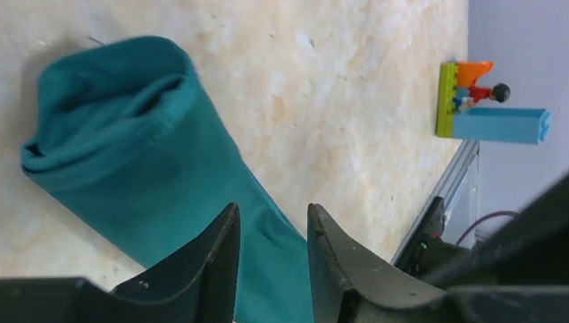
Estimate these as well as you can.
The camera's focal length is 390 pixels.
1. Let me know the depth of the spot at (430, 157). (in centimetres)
Somewhere near 53.1 centimetres.
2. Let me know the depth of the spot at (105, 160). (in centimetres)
Somewhere near 14.6 centimetres.
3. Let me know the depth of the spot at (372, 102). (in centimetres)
Somewhere near 36.7 centimetres.
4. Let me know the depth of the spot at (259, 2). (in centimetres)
Somewhere near 22.9 centimetres.
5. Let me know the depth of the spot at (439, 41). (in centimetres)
Somewhere near 48.2 centimetres.
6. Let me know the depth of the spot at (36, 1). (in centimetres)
Somewhere near 13.9 centimetres.
